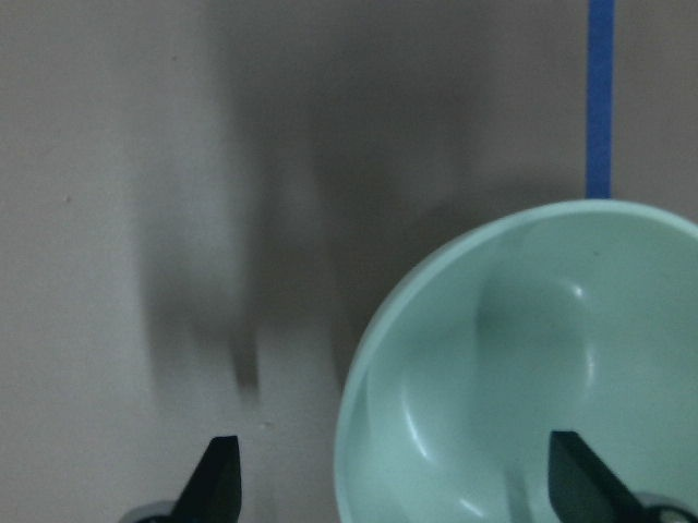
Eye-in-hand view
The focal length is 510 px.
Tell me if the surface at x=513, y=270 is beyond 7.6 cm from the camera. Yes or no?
yes

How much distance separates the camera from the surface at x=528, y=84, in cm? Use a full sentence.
The distance from the camera to the surface at x=528, y=84 is 17.7 cm.

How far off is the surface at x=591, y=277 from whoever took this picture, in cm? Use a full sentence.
In camera coordinates, the surface at x=591, y=277 has a depth of 17.1 cm.

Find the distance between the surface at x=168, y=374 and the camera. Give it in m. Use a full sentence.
The surface at x=168, y=374 lies at roughly 0.176 m from the camera.

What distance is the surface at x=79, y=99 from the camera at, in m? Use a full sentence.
From where the picture was taken, the surface at x=79, y=99 is about 0.158 m away.

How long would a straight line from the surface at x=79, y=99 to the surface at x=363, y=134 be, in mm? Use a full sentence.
From the surface at x=79, y=99 to the surface at x=363, y=134 it is 91 mm.

